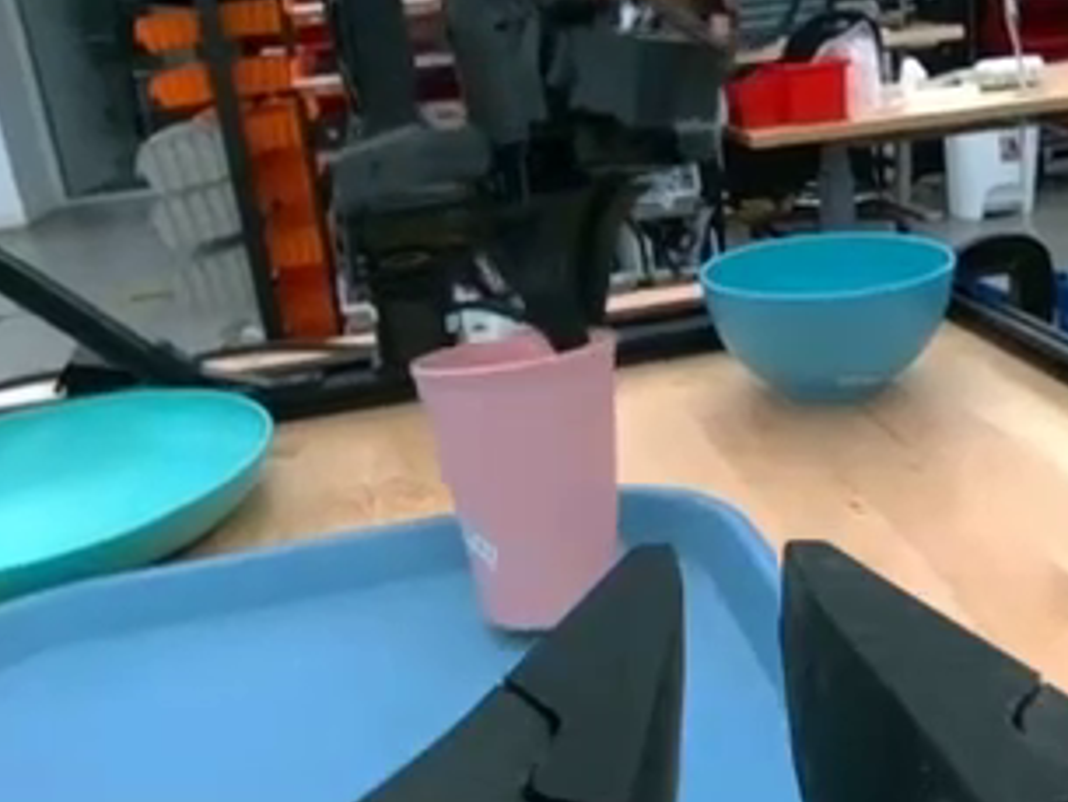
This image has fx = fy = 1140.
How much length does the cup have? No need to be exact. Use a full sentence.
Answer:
Measured end to end, the cup is approximately 5 inches.
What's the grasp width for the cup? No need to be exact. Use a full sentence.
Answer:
Side to side, the width of the cup is about 3 inches.
